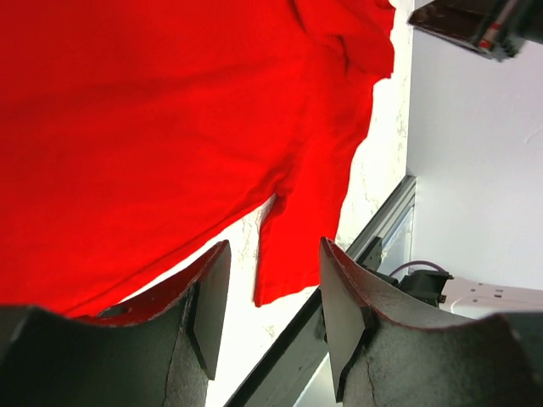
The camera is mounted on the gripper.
more distant: the spot at [503, 287] or the spot at [277, 235]	The spot at [503, 287].
estimated 3D distance, the spot at [330, 37] to the spot at [239, 260]	24.2 cm.
distance between the spot at [503, 287] and the spot at [277, 235]	31.7 cm.
camera range to the spot at [421, 192]	74.5 cm.
